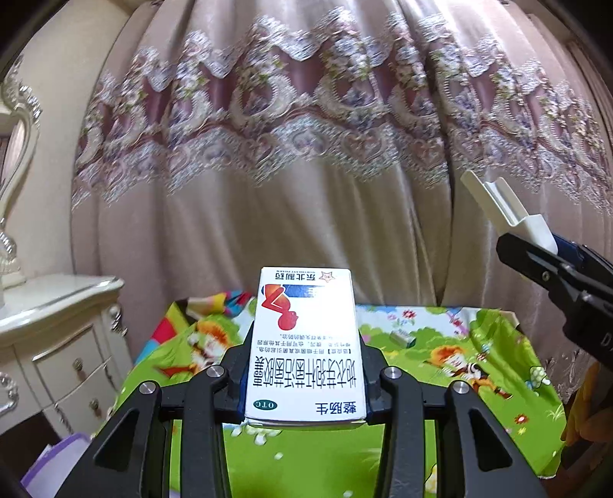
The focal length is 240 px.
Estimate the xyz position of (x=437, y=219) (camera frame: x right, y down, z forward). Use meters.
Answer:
(0.404, -0.135, 0.616)

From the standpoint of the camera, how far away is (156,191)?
63.8 centimetres

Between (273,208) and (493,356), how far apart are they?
0.72 meters

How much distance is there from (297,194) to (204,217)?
0.962 ft

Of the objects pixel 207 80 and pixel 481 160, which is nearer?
pixel 481 160

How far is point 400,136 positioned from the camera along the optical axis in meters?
0.61

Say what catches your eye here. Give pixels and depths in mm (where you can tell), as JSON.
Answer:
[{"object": "curtain", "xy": [306, 153], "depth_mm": 624}, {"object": "white dresser", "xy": [58, 344]}, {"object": "white medicine box", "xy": [304, 344], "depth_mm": 84}, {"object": "small box", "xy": [402, 339], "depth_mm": 581}, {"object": "green cartoon cloth", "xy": [494, 406]}]

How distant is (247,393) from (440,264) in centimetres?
75.4

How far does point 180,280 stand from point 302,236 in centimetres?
40.0

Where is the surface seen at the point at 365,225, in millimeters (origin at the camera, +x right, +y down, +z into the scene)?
(181, -111, 656)

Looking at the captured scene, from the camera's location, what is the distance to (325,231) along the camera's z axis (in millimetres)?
672

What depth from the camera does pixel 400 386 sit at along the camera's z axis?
2.69 inches

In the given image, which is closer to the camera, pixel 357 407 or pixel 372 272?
pixel 357 407

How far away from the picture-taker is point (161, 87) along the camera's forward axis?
0.57 meters

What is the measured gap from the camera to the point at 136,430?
0.04 meters

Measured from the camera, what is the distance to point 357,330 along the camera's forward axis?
8.9 cm

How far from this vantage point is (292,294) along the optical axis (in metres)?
0.10
